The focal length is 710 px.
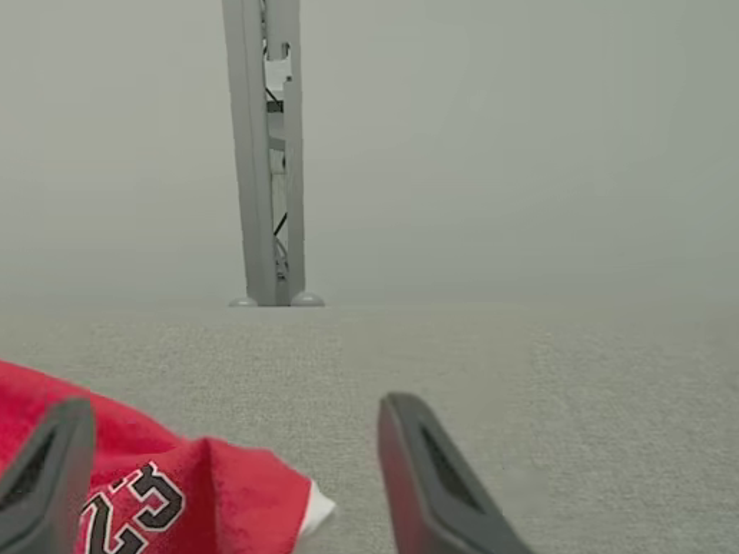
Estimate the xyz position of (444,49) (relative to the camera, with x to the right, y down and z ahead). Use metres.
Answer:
(0.065, -0.212, 0.711)

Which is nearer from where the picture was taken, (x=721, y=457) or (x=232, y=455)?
(x=232, y=455)

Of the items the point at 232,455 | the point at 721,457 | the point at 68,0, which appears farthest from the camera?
the point at 68,0

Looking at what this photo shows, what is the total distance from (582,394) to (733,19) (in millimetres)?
481

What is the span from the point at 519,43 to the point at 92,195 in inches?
17.64

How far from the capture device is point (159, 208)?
0.748 m

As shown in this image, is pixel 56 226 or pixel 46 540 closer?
pixel 46 540

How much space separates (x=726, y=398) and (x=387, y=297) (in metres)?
0.445

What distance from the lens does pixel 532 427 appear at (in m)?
0.355

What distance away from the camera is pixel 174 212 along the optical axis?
75.0cm

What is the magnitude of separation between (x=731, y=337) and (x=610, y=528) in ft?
0.709

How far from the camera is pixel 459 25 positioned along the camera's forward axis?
70.3cm

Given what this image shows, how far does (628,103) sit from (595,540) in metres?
0.546

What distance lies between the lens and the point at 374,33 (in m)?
0.701

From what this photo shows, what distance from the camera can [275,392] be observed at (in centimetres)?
37.2

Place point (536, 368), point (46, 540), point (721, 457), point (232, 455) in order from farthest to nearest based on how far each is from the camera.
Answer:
point (536, 368)
point (721, 457)
point (232, 455)
point (46, 540)

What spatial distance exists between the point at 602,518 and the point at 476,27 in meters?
0.522

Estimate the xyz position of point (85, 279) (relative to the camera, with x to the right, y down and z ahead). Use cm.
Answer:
(-32.7, 0.0, 77.3)

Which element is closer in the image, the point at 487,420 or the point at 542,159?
the point at 487,420

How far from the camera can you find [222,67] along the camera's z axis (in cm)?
69.9

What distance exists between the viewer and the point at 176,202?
74.7 centimetres

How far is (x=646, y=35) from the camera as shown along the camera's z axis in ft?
2.347

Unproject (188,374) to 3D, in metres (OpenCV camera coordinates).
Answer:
(-0.103, 0.055, 0.388)
